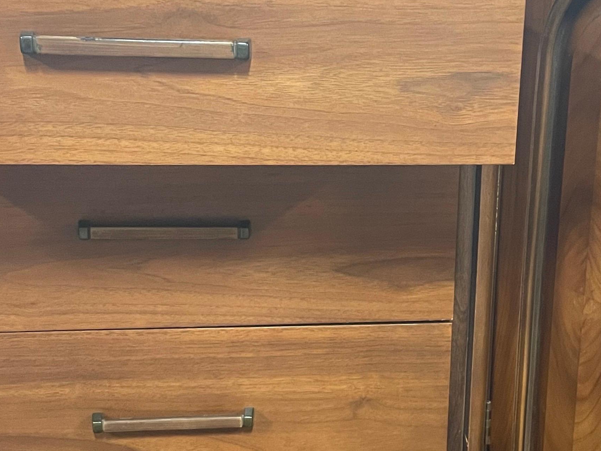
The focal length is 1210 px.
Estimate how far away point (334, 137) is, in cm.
79.6
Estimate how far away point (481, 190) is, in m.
0.930
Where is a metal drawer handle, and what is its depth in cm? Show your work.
Pixel: (128, 49)
Opposite edges: (19, 46), (250, 51)
Size in pixels = √((250 − 19)² + (51 − 46)²) = 231 px
Real size ≈ 14.5 cm
Depth = focal length × real size ÷ size in pixels = 1210 × 14.5 ÷ 231 = 76.0 cm
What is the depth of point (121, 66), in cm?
77.0
